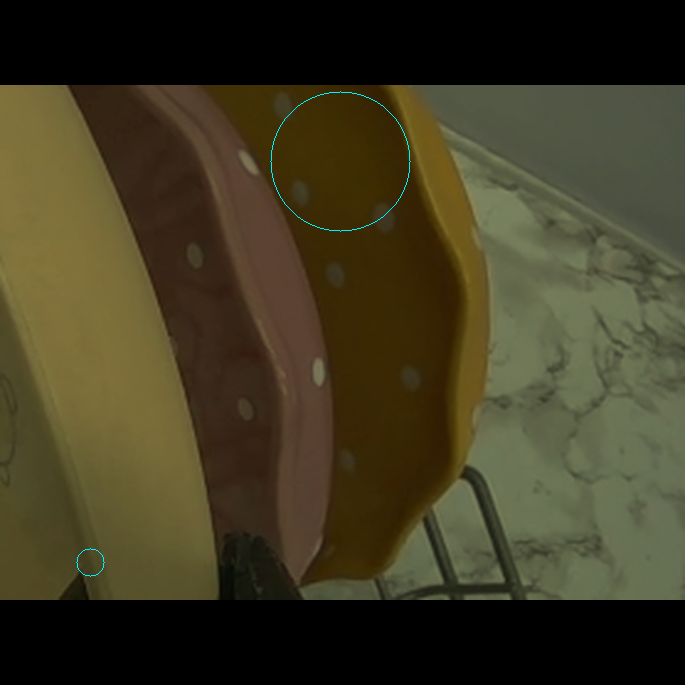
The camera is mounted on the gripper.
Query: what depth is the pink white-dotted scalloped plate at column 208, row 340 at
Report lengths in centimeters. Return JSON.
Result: {"estimate_cm": 23.9}
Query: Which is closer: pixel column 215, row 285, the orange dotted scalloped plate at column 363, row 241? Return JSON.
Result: {"estimate": "pixel column 215, row 285"}
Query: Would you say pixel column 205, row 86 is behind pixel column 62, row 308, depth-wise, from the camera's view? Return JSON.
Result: {"estimate": true}
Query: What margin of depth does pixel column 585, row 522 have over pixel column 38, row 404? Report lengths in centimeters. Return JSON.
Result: {"estimate_cm": 44.7}
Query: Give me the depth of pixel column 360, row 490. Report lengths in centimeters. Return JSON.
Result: {"estimate_cm": 28.8}
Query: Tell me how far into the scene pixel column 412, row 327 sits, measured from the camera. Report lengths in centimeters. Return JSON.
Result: {"estimate_cm": 26.9}
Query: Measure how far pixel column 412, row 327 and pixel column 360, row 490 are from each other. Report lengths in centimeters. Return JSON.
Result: {"estimate_cm": 5.3}
